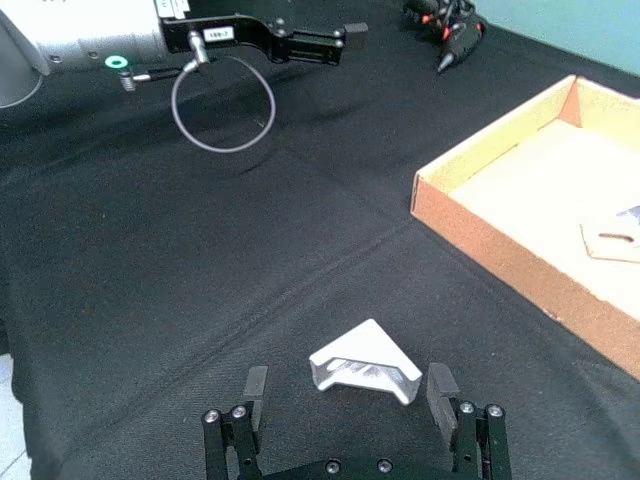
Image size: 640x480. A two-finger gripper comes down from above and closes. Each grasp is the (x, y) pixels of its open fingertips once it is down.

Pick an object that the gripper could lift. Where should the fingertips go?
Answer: [[281, 370], [438, 369]]

